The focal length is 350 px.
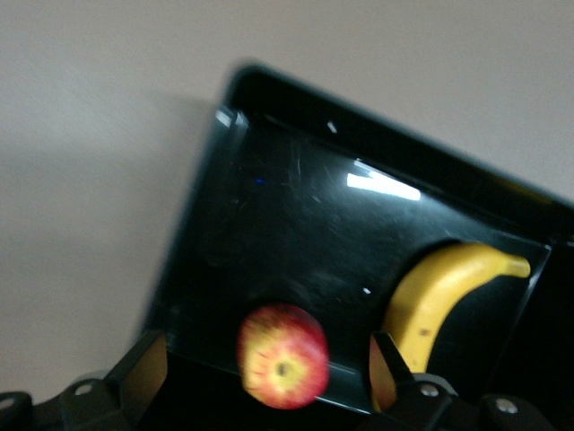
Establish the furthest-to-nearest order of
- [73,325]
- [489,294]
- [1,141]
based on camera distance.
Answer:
[489,294] > [73,325] > [1,141]

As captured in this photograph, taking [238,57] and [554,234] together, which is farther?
[554,234]

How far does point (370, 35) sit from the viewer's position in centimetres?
28.2

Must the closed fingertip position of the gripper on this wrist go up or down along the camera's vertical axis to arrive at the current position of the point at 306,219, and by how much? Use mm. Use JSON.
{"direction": "up", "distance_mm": 62}

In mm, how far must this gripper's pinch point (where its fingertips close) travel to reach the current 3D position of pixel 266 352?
82

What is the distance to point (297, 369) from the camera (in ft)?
0.800

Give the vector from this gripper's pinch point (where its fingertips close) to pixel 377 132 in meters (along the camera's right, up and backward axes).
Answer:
(0.065, 0.116, -0.052)

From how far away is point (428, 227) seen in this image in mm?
306

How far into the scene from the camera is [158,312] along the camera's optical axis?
0.230m

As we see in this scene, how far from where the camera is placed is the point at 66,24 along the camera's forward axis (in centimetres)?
26.3

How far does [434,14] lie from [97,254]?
343mm

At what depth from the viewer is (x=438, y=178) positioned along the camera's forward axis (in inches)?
10.61

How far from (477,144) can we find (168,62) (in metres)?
0.267

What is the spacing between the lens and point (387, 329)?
0.968 feet

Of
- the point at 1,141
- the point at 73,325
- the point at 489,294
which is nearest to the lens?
the point at 1,141

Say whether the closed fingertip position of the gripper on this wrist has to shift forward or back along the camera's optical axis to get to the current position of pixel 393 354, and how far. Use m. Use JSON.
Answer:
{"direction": "back", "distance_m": 0.036}

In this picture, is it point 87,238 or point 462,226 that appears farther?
point 462,226

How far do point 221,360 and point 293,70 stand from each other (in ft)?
0.839

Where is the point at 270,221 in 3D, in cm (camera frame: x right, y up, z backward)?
(-1.6, -0.2, -29.4)

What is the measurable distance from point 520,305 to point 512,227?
0.248ft

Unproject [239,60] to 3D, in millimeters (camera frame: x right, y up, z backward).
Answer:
(-41, 127, -277)

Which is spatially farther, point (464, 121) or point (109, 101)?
point (464, 121)

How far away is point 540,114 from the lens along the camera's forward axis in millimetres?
301

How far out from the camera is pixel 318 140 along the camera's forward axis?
0.288 m

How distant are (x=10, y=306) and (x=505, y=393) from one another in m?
0.442

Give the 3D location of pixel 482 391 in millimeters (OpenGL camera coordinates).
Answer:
(185, -165, -330)

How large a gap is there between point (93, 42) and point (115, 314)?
0.723 ft
